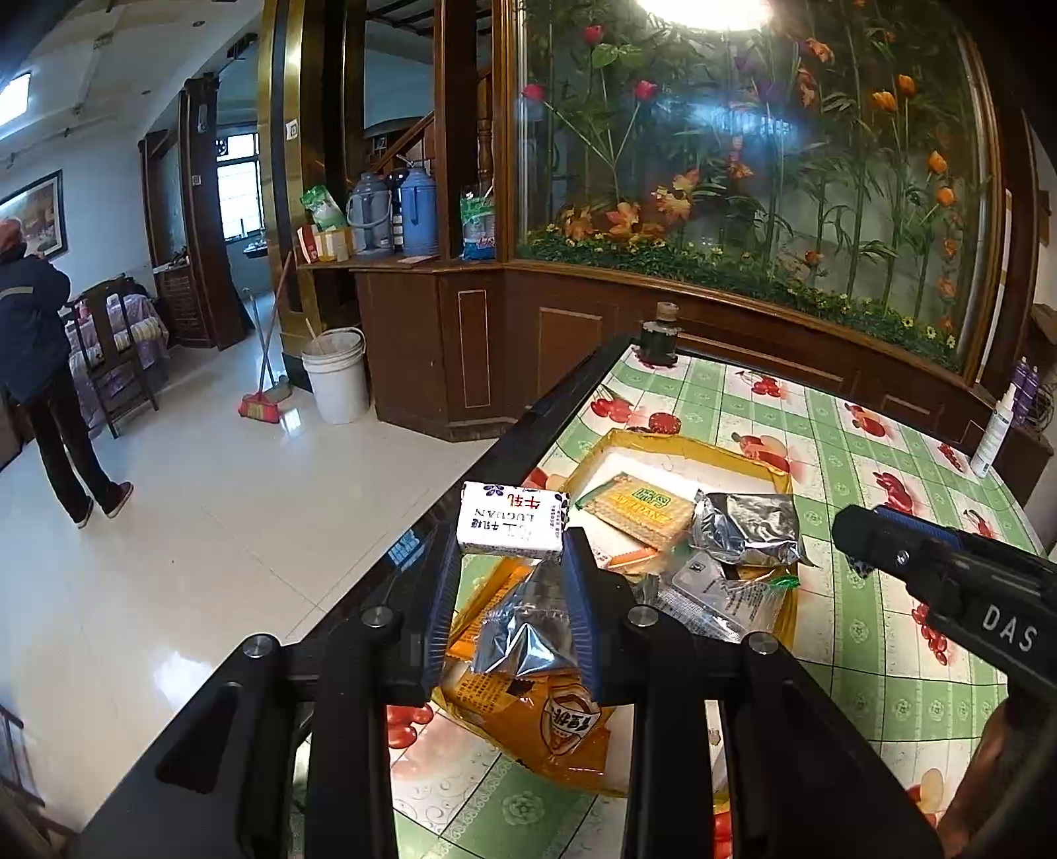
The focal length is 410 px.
[request] How wide is the small white candy pack located at (512, 526), for grasping purposes? Answer in mm.
[reply] 21 mm
[request] how far away is the small white candy pack located at (512, 526) from the camera in this shot
Answer in mm.
[reply] 117 mm
[request] Measure the small white candy pack located at (512, 526) for me, longest side. Answer in mm.
[reply] 31 mm
